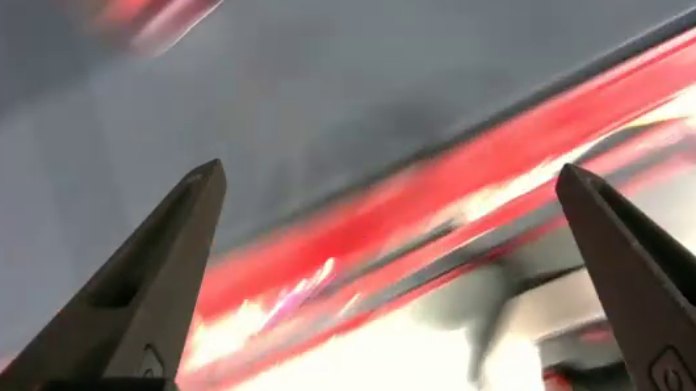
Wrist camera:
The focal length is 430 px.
Find the real distance, not the image one, between pixel (388, 37) and pixel (620, 308).
17.0 cm
Find the real distance, not the image one, between pixel (675, 82) and pixel (166, 286).
23.6 cm
Find the real distance, not the image one, between pixel (603, 138) and pixel (373, 106).
11.3 cm
Estimate the camera's range to pixel (166, 286).
8.8 cm
the camera and pixel (675, 82) more than 11 cm apart?
yes
How much distance separates the camera from pixel (539, 50)?
20.2 cm
Which is farther from the spot the photo was taken from, pixel (620, 308) or pixel (603, 138)?
pixel (603, 138)
What's the range from the camera to pixel (388, 37)?
22.1 cm
